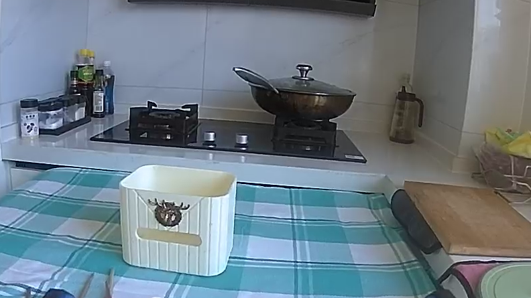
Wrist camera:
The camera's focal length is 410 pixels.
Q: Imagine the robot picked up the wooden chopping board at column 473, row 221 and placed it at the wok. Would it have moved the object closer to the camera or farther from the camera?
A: farther
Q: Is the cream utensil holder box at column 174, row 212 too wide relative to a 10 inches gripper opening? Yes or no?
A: No.
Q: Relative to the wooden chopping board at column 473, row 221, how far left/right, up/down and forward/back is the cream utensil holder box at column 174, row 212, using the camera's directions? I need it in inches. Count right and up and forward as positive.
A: [-19.0, 1.1, -2.5]
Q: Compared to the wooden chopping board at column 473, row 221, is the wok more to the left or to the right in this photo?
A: left
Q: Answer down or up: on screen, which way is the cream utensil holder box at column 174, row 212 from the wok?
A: down
